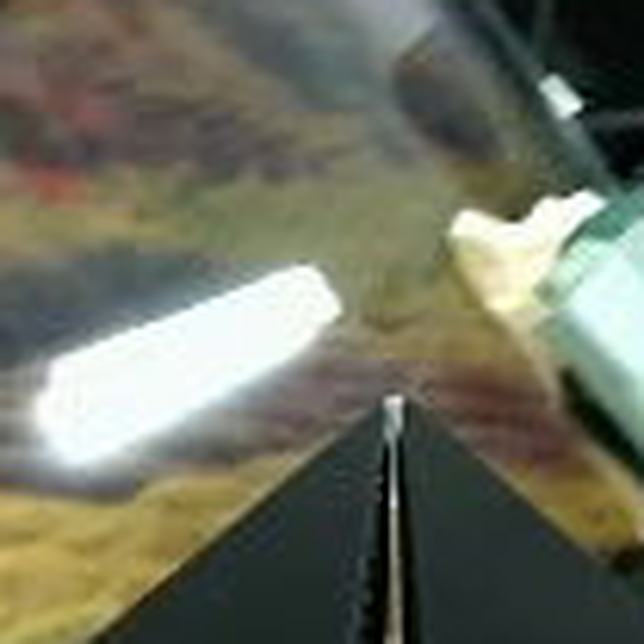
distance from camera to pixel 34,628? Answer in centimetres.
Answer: Close to 59.2 cm.
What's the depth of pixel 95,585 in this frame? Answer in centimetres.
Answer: Close to 62.5 cm.
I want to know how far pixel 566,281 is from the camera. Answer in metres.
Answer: Approximately 0.974 m.
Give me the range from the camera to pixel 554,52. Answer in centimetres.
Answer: Close to 197.8 cm.
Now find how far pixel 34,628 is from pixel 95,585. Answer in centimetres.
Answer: Roughly 4.0 cm.
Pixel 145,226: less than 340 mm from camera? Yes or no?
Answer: No
